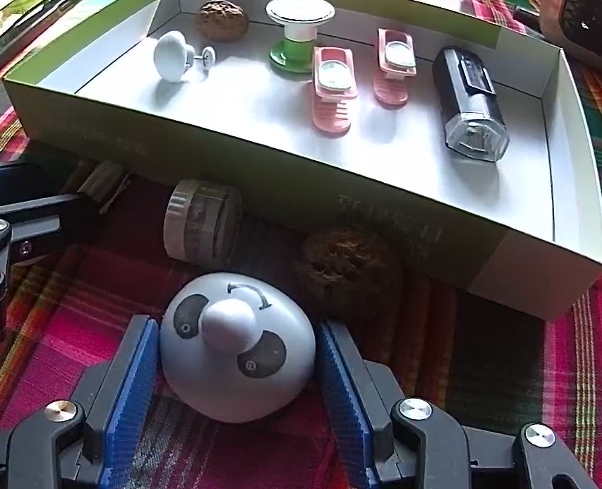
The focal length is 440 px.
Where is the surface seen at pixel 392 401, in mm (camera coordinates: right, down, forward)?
(20, 34, 88)

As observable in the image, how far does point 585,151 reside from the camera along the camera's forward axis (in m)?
0.142

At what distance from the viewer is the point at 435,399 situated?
0.398 ft

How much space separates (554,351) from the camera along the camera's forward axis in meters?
0.131

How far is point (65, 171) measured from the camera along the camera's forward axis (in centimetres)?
16.7

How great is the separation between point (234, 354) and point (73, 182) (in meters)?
0.111

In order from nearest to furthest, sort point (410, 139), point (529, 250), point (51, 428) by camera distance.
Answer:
1. point (51, 428)
2. point (529, 250)
3. point (410, 139)

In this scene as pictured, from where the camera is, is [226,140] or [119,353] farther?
[226,140]

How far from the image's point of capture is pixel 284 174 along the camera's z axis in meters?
0.130

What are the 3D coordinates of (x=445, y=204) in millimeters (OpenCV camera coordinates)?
(40, -10, 115)

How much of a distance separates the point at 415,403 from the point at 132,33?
23.9 cm

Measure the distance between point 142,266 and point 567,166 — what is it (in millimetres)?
175

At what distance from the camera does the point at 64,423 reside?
0.069 m

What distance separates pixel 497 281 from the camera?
0.425 feet

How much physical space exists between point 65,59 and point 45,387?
0.158 meters

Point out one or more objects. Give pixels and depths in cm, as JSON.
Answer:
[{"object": "round white jar", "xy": [201, 221], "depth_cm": 12.4}, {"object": "panda-faced dome", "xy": [236, 352], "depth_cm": 10.7}]

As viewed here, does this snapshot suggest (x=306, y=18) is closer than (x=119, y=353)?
No

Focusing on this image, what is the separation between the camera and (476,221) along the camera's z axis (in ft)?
0.378
